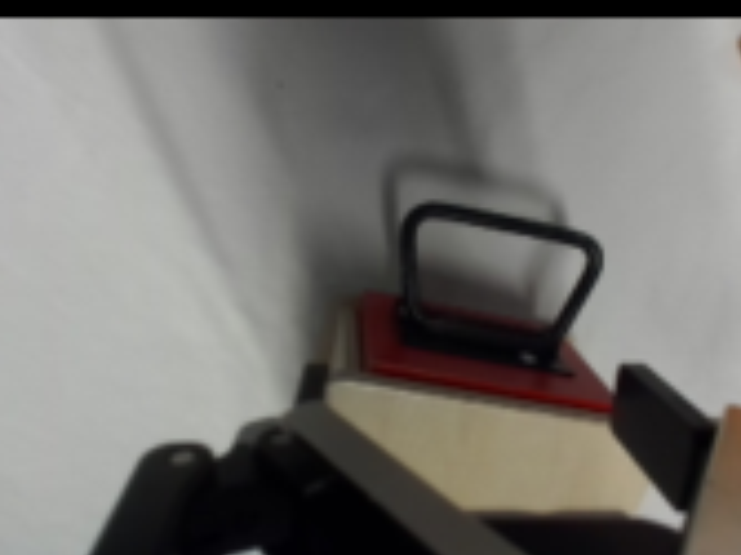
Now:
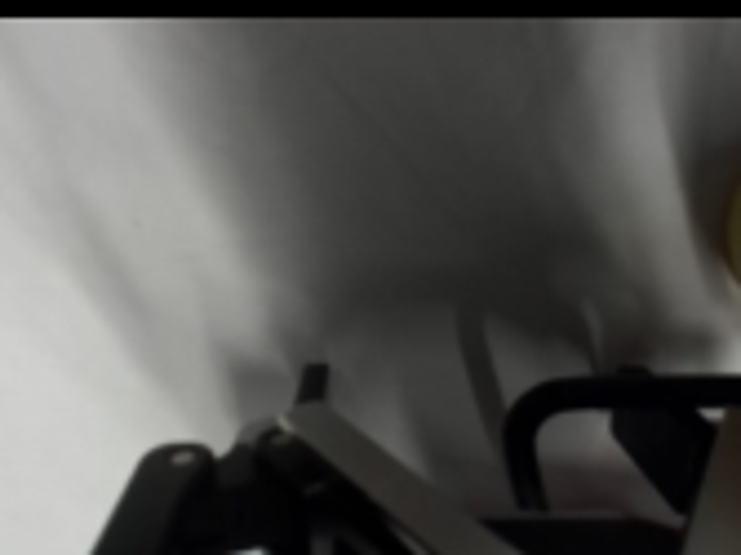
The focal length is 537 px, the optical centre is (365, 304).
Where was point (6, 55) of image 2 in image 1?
out of view
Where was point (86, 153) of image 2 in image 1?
out of view
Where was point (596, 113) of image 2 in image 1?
out of view
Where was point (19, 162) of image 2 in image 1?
out of view
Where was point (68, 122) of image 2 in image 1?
out of view
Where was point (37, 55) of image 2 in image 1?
out of view
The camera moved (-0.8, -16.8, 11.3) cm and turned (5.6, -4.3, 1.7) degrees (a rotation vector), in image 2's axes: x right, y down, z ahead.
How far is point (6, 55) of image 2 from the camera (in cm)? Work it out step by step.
Same point in image 1: out of view, so can't triangulate
Estimated depth: about 14.1 cm
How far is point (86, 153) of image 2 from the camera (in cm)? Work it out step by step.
Same point in image 1: out of view, so can't triangulate
Estimated depth: about 14.7 cm
